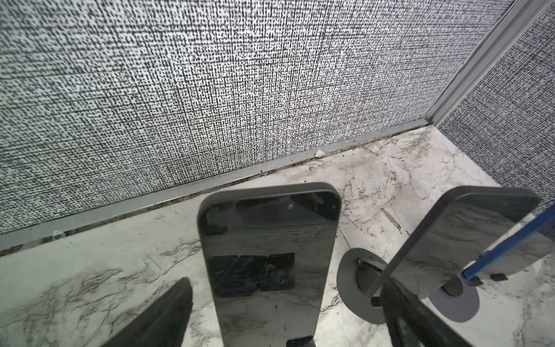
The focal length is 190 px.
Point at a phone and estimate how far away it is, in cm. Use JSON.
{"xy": [268, 229], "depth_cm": 9.5}
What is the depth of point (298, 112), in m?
0.336
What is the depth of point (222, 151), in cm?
32.1
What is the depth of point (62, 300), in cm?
20.9
